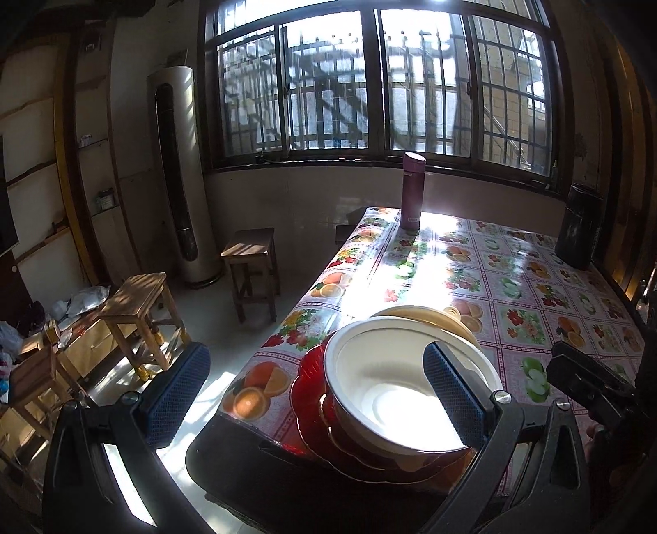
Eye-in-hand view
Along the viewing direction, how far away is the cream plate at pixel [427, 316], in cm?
23.5 cm
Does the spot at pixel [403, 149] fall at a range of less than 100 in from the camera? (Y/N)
Y
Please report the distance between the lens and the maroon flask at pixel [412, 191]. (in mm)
660 mm
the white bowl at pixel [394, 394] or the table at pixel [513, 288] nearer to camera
the white bowl
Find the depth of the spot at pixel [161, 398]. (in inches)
2.7 in
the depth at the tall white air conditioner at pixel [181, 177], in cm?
149.6 cm
